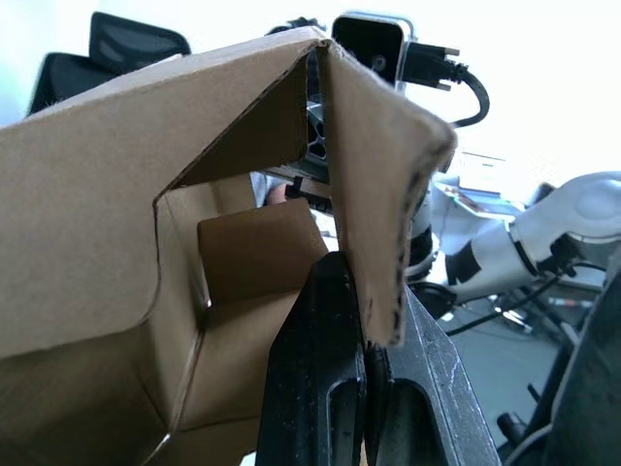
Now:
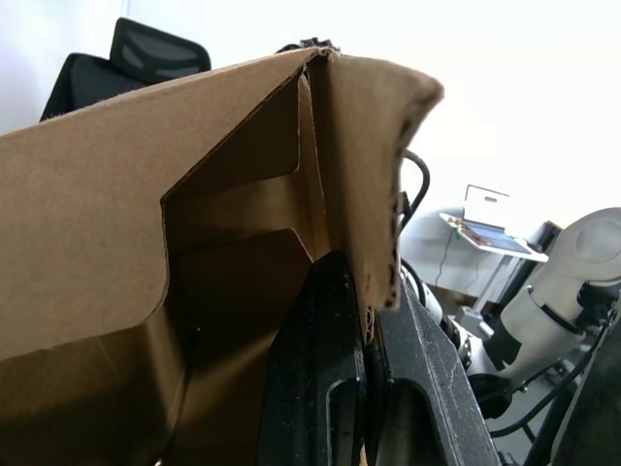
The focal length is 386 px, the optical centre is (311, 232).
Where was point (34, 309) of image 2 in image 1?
moved
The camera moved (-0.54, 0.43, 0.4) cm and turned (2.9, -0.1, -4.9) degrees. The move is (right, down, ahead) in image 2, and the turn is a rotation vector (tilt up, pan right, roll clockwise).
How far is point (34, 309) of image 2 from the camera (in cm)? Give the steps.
Match in image 1: it moved, so can't triangulate
Depth ≈ 5.7 cm
